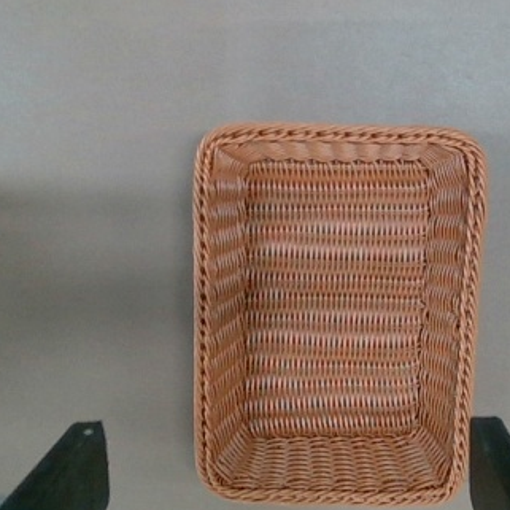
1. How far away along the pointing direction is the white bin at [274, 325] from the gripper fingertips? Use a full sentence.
I can't tell, because I don't see any white bin.
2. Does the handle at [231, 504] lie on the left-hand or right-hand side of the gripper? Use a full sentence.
The camera can't see the handle from here.
